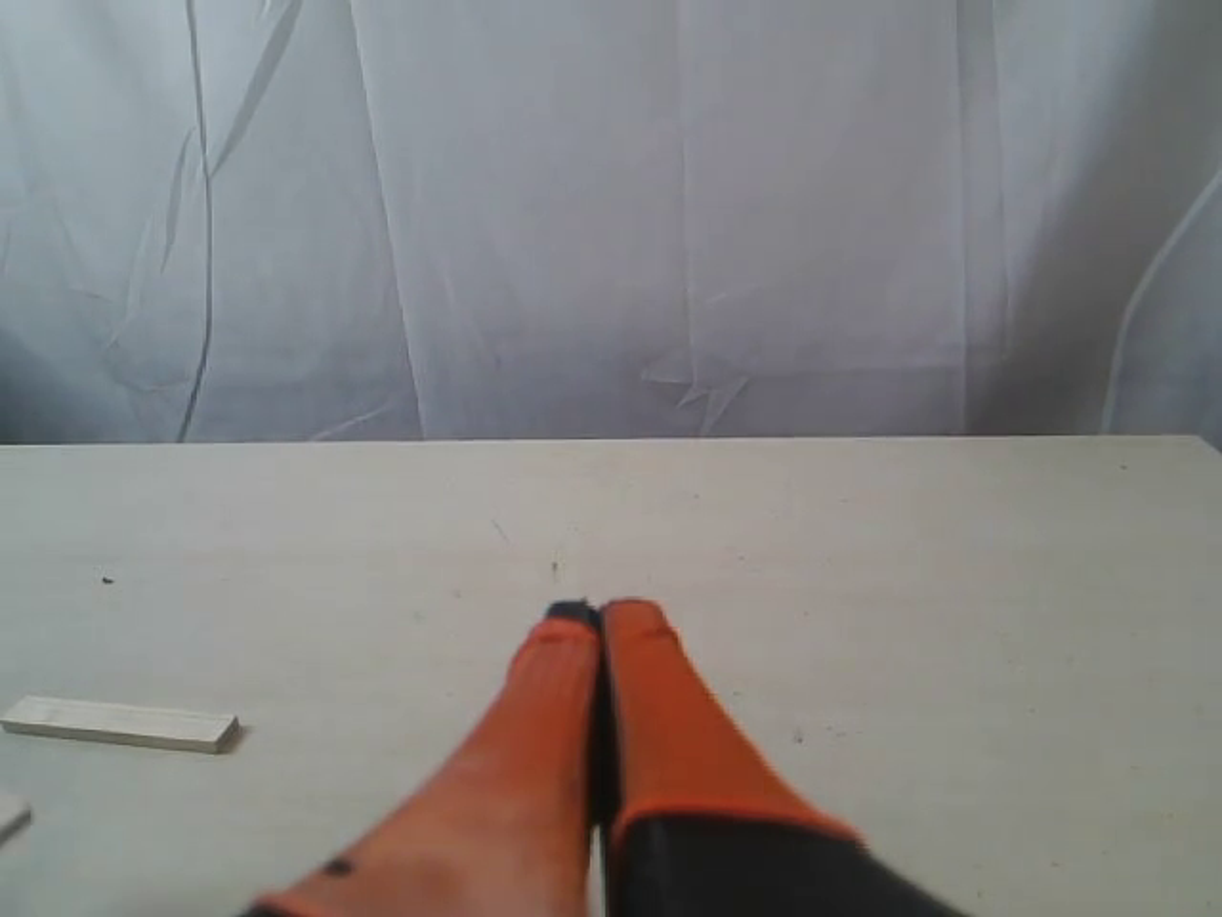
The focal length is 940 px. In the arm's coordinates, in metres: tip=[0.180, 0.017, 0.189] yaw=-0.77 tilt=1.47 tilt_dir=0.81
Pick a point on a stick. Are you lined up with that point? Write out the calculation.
Stick: pixel (121, 723)
Going straight down, the gripper lands: below the picture
Error right in the picture ≈ -0.237 m
Error up in the picture ≈ 0.245 m
Picture right, in the arm's axes = (cos(yaw), sin(yaw)) = (cos(-0.77), sin(-0.77)) = (0.718, -0.696)
Picture up, in the arm's axes = (-sin(yaw), cos(yaw)) = (0.696, 0.718)
Move = error right × picture right + error up × picture up = -0.237 × (0.718, -0.696) + 0.245 × (0.696, 0.718) = (0.000, 0.341) m
New position = tip + move = (0.180, 0.017) + (0.000, 0.341) = (0.180, 0.358) m
Distance to move = √(0.000² + 0.341²) = 0.341 m
Lined up (within 0.02 m)? 0.341 ≥ 0.02, so no
